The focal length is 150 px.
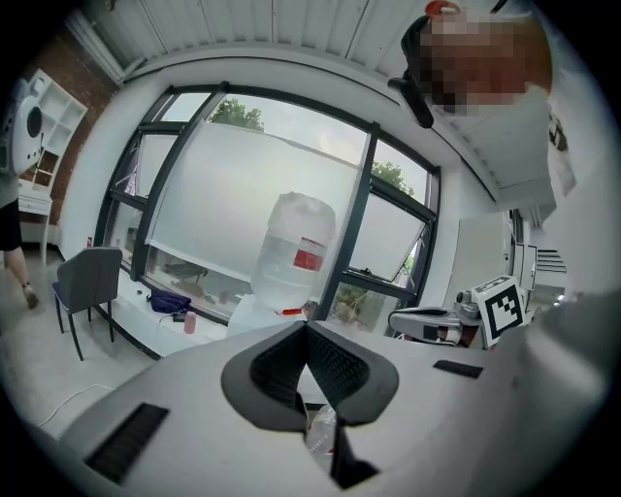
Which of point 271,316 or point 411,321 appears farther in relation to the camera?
point 271,316

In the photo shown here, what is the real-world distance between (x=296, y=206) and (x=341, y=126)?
1306mm

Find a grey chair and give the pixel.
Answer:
[90, 282]

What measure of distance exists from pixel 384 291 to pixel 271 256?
3.588 ft

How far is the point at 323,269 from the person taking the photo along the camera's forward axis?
1097mm

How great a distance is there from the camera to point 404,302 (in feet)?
4.204

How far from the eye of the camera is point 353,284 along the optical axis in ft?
3.648

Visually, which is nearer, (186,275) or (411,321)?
(411,321)

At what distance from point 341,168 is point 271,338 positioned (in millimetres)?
1353

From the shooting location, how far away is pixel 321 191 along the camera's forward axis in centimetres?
114.0

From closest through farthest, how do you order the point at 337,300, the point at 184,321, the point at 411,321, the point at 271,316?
the point at 411,321, the point at 271,316, the point at 184,321, the point at 337,300

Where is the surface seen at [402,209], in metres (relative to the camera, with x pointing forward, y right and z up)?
(1.257, 0.901, 0.381)

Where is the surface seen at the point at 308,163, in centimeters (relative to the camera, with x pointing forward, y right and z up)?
(112.8, -1.0, 71.4)

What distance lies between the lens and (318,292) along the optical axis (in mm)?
1098

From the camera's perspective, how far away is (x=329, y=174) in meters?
1.150

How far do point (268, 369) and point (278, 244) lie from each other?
1.392 feet

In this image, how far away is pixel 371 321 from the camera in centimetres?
131.3

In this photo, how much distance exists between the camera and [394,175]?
1.303 meters
